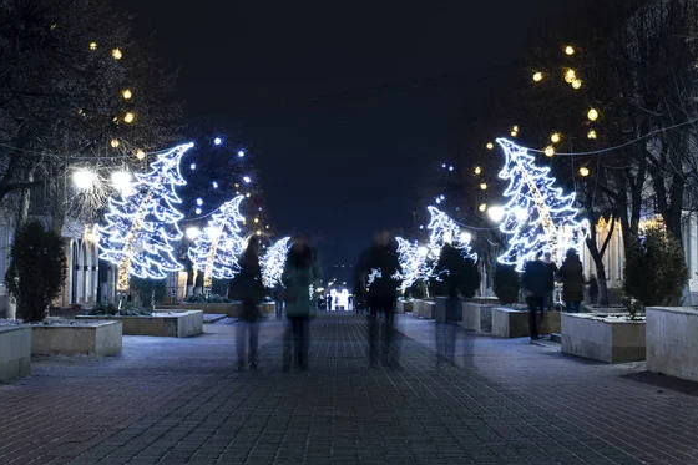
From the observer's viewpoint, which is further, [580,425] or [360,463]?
[580,425]

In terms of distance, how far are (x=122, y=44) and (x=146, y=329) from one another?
1146cm

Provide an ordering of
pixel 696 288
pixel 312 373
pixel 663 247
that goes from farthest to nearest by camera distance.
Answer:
pixel 696 288 → pixel 663 247 → pixel 312 373

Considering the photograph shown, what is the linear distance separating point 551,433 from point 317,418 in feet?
7.49

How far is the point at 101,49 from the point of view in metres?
32.4

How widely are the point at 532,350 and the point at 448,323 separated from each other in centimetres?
426

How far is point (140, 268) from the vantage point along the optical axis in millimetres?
45065

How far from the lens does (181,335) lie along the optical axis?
103 ft

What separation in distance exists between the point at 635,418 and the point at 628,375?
218 inches

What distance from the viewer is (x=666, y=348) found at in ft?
57.1

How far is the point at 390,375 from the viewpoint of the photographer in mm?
17496

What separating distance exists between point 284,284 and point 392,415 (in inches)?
260

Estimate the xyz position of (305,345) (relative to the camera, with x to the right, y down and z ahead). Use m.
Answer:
(-0.63, 1.67, 19.15)

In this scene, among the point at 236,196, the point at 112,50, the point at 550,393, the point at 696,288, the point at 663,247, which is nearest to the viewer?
the point at 550,393

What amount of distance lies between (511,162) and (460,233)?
24454mm

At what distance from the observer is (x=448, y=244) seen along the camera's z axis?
68.3ft

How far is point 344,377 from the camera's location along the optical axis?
17321 mm

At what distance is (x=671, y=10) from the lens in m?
37.2

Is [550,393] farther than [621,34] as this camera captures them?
No

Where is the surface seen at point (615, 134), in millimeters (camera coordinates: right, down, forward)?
(8118, -3004, 39746)

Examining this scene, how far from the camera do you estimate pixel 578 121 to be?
40802 mm

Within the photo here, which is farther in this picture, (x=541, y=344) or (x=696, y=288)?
(x=696, y=288)

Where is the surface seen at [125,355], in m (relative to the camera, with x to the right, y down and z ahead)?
(-3.88, 2.14, 22.55)
